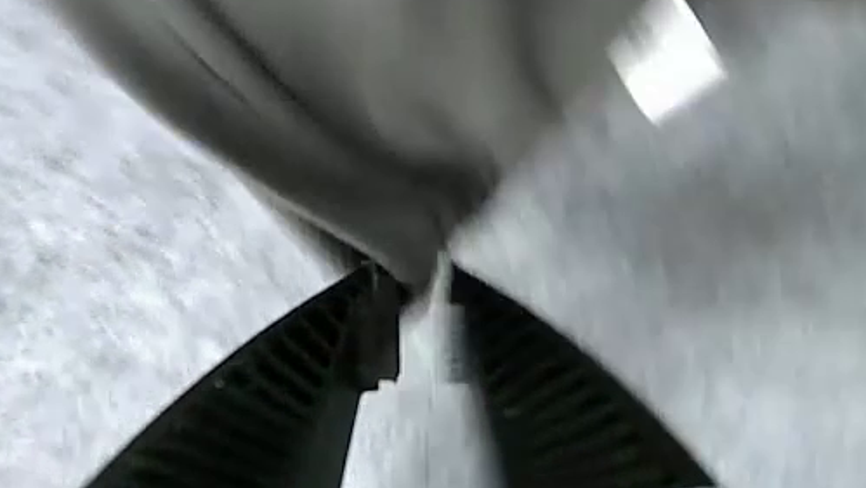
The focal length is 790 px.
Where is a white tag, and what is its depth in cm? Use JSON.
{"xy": [665, 51], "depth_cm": 16.0}
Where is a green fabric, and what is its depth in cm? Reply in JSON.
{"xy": [384, 13], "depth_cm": 15.4}
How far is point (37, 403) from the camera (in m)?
0.212
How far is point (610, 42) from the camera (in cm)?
15.5
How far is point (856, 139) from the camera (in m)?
0.170
